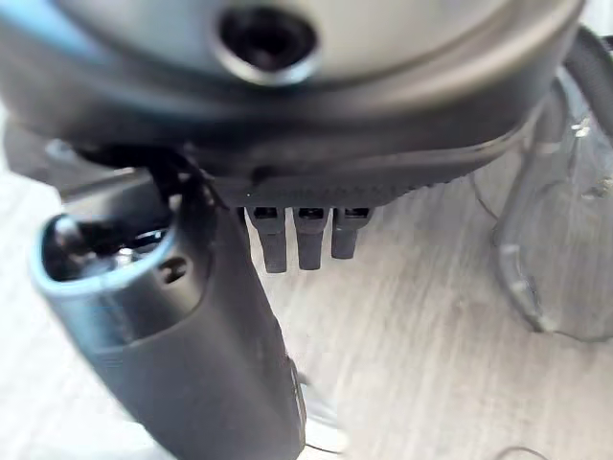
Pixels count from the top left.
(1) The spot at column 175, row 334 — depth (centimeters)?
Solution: Looks like 5.9 cm.
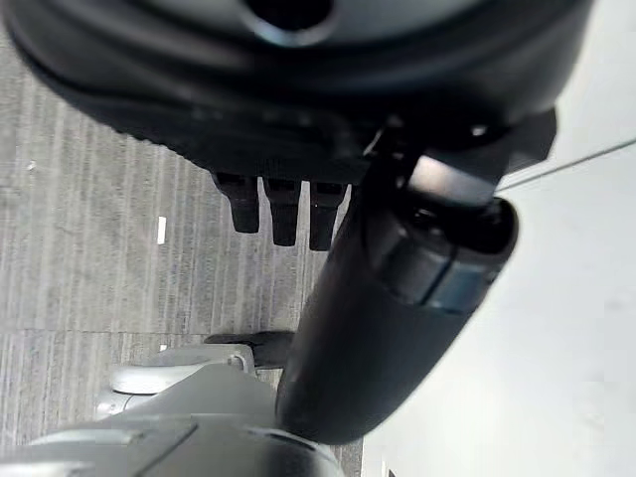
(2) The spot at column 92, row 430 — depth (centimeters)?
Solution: Looks like 11.2 cm.
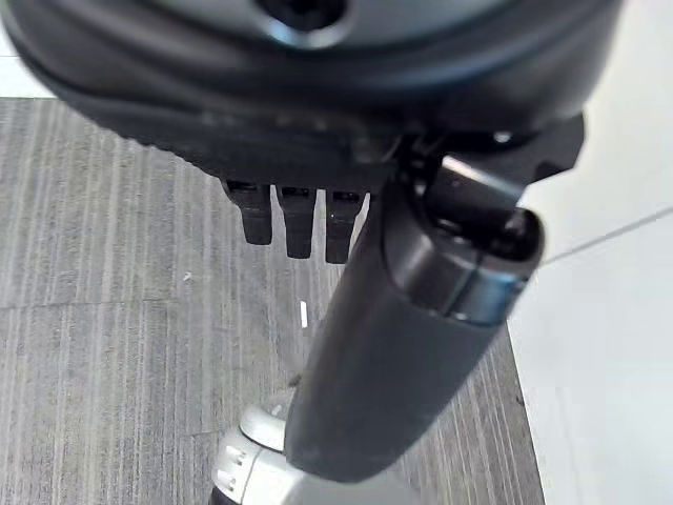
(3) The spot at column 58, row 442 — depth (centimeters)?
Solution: Looks like 48.9 cm.
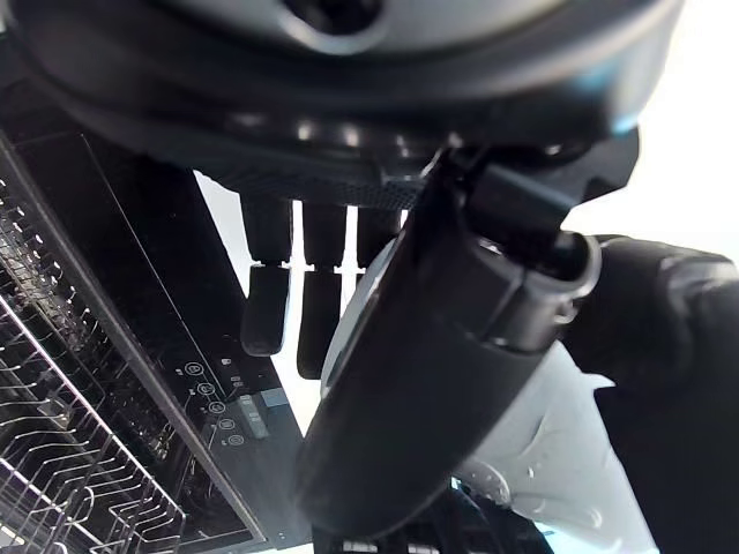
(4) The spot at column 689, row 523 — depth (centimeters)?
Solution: Looks like 6.6 cm.
